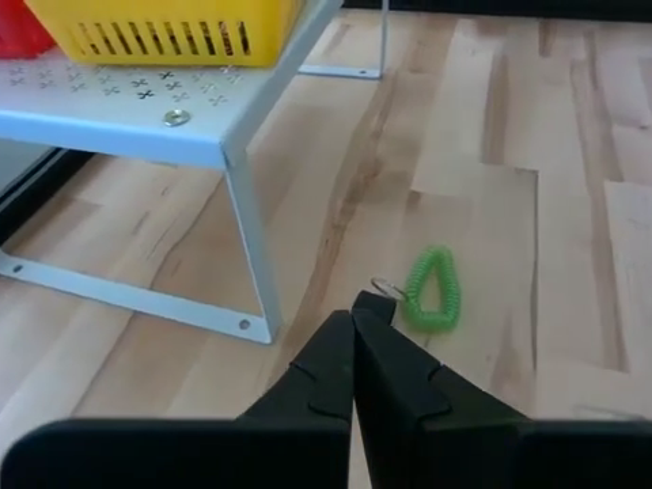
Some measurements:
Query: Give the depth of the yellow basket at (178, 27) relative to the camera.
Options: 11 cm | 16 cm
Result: 16 cm
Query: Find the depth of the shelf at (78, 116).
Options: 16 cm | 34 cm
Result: 16 cm
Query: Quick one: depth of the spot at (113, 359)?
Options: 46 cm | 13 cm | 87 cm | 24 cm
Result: 24 cm
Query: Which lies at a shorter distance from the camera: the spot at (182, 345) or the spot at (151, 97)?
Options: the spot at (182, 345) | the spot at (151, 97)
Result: the spot at (151, 97)
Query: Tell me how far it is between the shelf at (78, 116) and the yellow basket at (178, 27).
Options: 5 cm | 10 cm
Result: 5 cm
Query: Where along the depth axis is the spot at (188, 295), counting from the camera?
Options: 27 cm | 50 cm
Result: 27 cm
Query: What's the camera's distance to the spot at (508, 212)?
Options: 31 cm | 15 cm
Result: 31 cm
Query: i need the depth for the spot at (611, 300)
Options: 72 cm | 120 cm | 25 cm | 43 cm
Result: 25 cm
